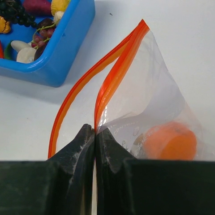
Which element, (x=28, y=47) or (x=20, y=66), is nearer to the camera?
(x=20, y=66)

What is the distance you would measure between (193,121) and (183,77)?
0.097m

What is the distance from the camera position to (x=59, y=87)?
0.455m

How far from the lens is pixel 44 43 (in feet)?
1.538

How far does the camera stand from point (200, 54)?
1.355 ft

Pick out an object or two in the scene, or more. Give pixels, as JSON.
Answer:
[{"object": "zipper", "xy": [102, 91]}, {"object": "zip-top bag", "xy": [154, 98]}]

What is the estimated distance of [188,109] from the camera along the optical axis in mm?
364

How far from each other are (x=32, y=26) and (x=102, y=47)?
217mm

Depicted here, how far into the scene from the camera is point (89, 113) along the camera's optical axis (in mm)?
408

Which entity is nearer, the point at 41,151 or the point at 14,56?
the point at 41,151

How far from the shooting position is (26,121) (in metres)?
0.436

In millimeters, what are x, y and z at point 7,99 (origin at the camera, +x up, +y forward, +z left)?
(20, 475, 253)

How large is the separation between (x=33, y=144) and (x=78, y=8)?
299 millimetres

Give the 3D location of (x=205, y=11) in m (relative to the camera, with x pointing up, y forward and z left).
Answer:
(0.226, 0.457, -0.228)

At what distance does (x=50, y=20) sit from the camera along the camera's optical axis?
19.52 inches

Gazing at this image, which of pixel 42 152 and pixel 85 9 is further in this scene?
pixel 85 9

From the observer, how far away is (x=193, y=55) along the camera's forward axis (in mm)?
415

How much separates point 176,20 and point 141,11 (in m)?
0.095
